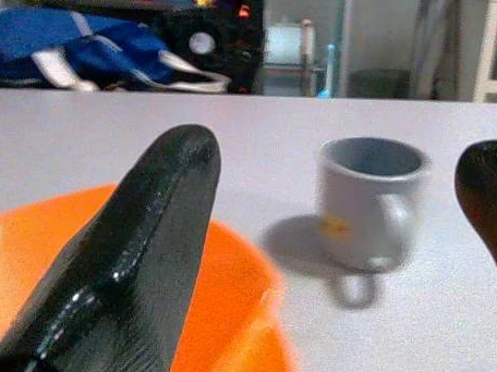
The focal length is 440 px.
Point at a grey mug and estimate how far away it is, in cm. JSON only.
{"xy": [367, 201], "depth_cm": 29.9}
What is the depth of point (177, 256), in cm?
7.3
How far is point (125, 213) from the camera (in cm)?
6.4
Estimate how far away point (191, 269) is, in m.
0.08
